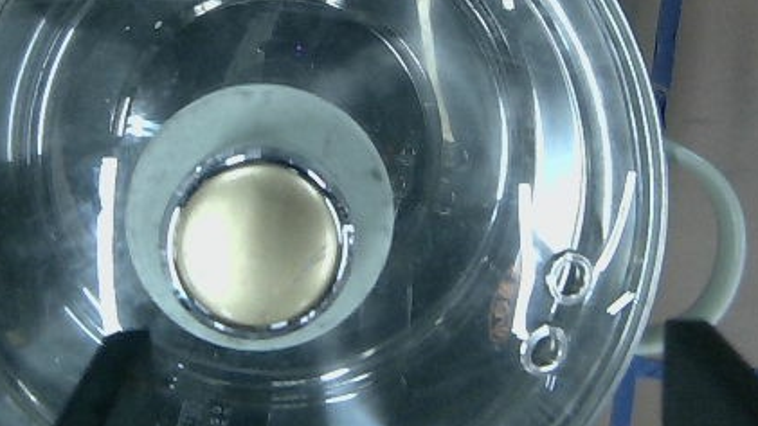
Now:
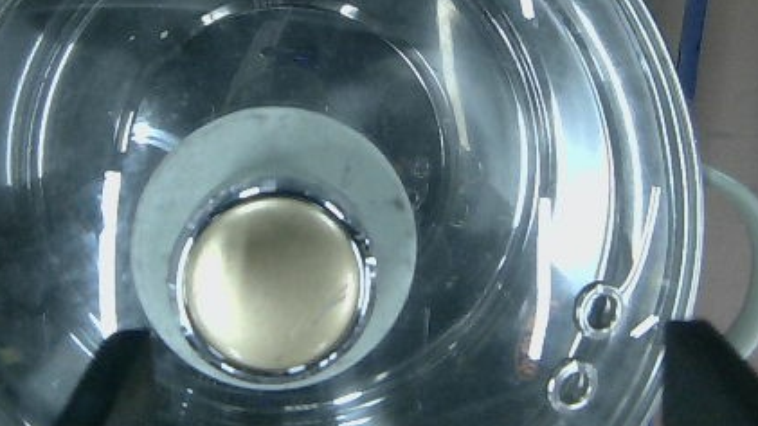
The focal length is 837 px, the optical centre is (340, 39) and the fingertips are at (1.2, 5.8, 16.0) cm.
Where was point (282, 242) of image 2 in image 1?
[266, 206]
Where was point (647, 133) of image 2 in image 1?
[615, 112]
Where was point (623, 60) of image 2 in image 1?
[593, 43]
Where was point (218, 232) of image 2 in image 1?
[206, 197]
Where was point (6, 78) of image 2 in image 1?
[7, 64]
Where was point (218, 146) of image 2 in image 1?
[206, 119]
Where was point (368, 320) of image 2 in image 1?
[346, 280]
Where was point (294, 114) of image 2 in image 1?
[278, 90]
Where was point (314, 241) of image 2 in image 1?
[295, 205]
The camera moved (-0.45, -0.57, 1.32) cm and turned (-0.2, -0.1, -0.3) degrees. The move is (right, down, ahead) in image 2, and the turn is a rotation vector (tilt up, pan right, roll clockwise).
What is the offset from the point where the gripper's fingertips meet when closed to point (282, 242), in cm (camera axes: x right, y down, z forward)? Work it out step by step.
In image 1: (266, 206)
Lens distortion: small
Without the rotation = (266, 206) rotated by (0.2, 0.1, 0.3) degrees = (267, 203)
Disparity in y = 203 - 242 = -39 px
Pixels from centre = 203 - 39 = 164 px
Depth = (focal length * move down - pixels from centre * move ahead) / disparity = (837 * (-0.57) - 164 * 1.32) / (-39) = (-477.09 - 216.48) / (-39) = -693.57 / (-39) = 17.8 cm
Right of the camera = (x - centre x) * depth / focal length = (282 - 340) * 17.8 / 837 = -1.2 cm
Down from the camera = (y - centre y) * depth / focal length = (242 - 39) * 17.8 / 837 = 4.3 cm
Offset = (right, down, depth) - fingertips = (-1.2, 4.3, 17.8) - (1.2, 5.8, 16.0) = (-2.4, -1.5, 1.8) cm
Between the fingers? no
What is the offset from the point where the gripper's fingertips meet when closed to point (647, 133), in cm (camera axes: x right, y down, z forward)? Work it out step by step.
In image 1: (615, 112)
Lens distortion: small
Without the rotation = (615, 112) rotated by (0.2, 0.1, 0.3) degrees = (616, 111)
Disparity in x = 616 - 647 = -31 px
Pixels from centre = 616 - 340 = 276 px
Depth = (focal length * move right - pixels from centre * move ahead) / disparity = (837 * (-0.45) - 276 * 1.32) / (-31) = (-376.65 - 364.32) / (-31) = -740.97 / (-31) = 23.9 cm
Right of the camera = (x - centre x) * depth / focal length = (647 - 340) * 23.9 / 837 = 8.8 cm
Down from the camera = (y - centre y) * depth / focal length = (133 - 39) * 23.9 / 837 = 2.7 cm
Offset = (right, down, depth) - fingertips = (8.8, 2.7, 23.9) - (1.2, 5.8, 16.0) = (7.6, -3.1, 7.9) cm
Between the fingers? no
